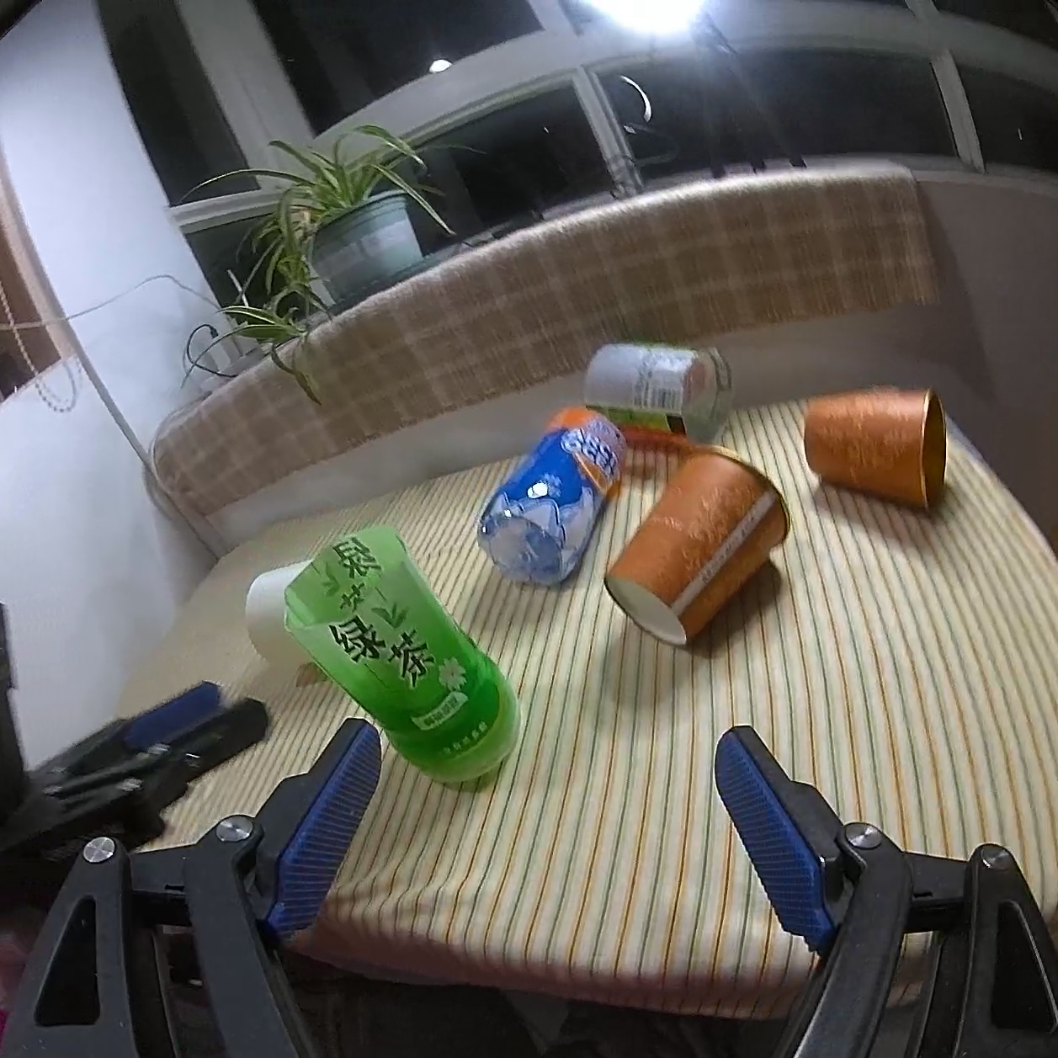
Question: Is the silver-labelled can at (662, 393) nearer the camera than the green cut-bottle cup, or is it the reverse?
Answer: the green cut-bottle cup

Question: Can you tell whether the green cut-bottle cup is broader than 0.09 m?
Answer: nope

